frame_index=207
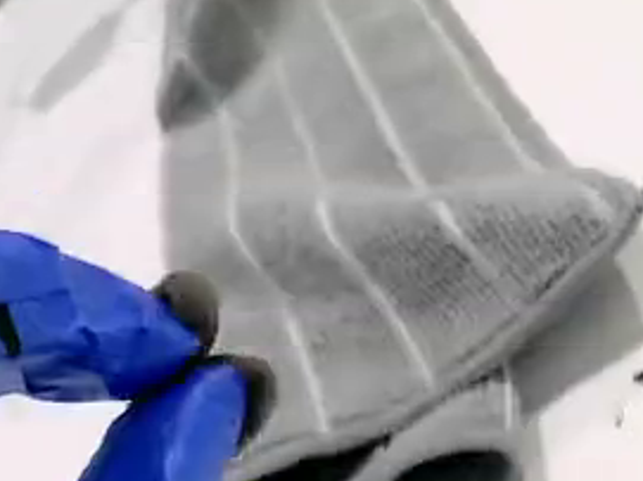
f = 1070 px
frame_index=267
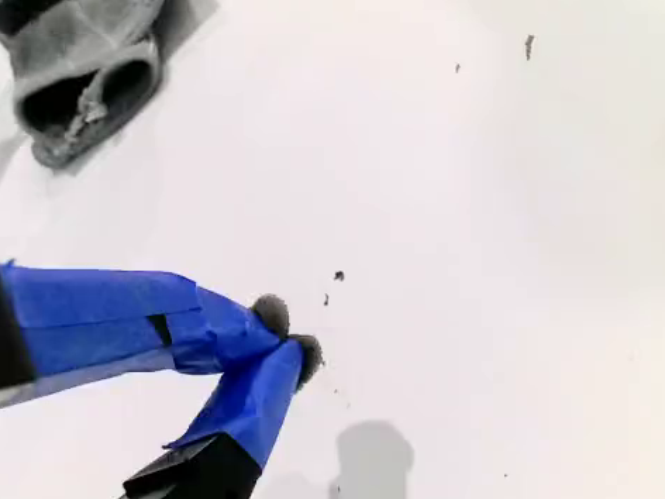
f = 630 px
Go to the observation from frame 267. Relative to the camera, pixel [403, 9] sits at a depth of 9 inches.
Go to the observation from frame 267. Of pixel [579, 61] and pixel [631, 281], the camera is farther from pixel [579, 61].
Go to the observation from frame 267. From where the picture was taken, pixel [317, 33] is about 9 inches away.
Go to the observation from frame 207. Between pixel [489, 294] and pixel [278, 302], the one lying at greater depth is pixel [278, 302].
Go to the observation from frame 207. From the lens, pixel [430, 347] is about 8 inches away.
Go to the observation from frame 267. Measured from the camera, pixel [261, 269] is 8 inches away.
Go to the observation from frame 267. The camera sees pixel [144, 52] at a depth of 11 inches.
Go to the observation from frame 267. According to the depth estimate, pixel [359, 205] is 8 inches from the camera.
